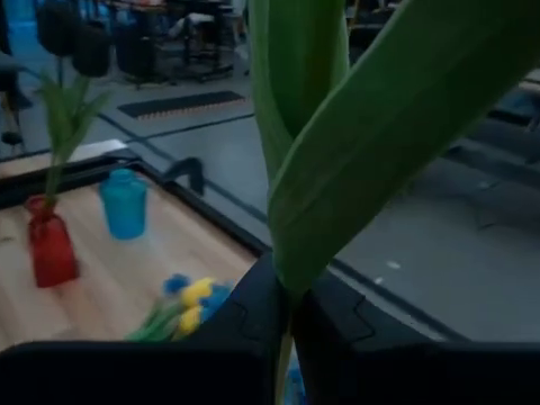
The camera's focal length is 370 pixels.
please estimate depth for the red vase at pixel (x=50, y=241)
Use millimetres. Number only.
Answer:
442
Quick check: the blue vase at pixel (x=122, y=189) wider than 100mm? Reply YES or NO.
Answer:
NO
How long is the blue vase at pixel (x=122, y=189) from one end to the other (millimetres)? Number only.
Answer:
105
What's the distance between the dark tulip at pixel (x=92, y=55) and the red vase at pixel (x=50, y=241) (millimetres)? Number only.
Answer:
239
